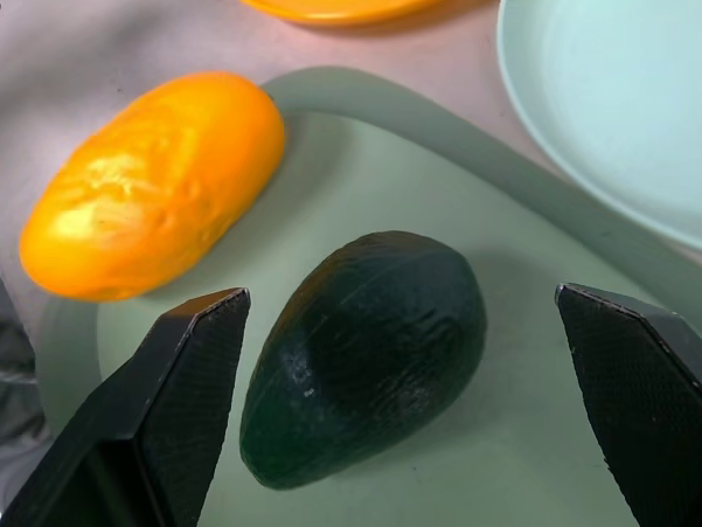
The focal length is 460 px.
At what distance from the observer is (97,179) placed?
0.15 metres

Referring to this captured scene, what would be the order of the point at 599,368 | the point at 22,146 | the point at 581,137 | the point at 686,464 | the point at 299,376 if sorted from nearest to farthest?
the point at 686,464, the point at 599,368, the point at 299,376, the point at 581,137, the point at 22,146

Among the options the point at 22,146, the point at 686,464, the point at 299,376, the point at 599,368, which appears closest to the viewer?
the point at 686,464

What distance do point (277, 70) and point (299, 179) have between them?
0.220ft

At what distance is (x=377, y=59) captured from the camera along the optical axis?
0.657ft

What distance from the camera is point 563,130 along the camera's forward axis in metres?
0.16

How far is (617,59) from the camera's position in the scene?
167mm

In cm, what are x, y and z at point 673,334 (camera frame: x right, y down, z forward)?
(4.9, 1.1, 6.9)

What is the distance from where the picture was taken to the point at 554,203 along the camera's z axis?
0.15 meters

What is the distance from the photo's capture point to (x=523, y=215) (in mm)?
156

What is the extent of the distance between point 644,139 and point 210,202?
5.80 inches

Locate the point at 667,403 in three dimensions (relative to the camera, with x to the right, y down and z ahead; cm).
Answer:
(4.6, 2.0, 6.6)

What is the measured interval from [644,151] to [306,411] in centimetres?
13.7

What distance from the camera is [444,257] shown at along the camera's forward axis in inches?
4.63

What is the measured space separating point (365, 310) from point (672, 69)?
146mm

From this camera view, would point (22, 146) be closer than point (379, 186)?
No

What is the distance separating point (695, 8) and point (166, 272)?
21.3 cm

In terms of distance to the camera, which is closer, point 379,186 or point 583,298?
point 583,298

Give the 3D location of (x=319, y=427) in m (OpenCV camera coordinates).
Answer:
(-0.007, 0.038, 0.108)

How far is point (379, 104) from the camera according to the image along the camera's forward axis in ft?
0.62

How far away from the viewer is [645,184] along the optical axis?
0.15 m

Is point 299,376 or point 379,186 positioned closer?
point 299,376

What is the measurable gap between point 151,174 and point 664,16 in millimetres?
192
